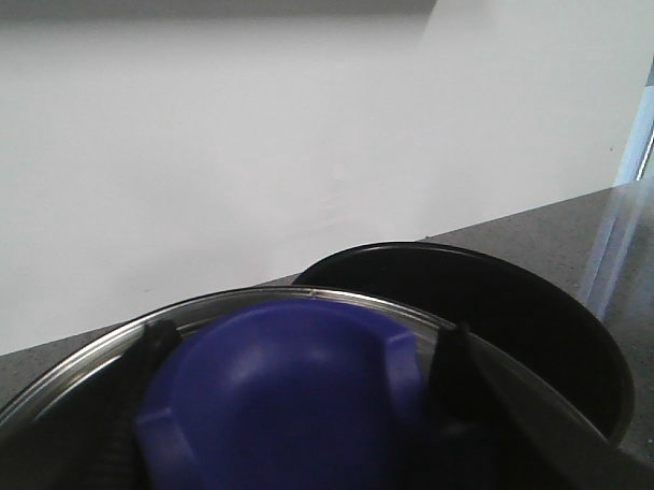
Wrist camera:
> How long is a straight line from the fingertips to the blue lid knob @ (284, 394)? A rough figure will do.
roughly 20 millimeters
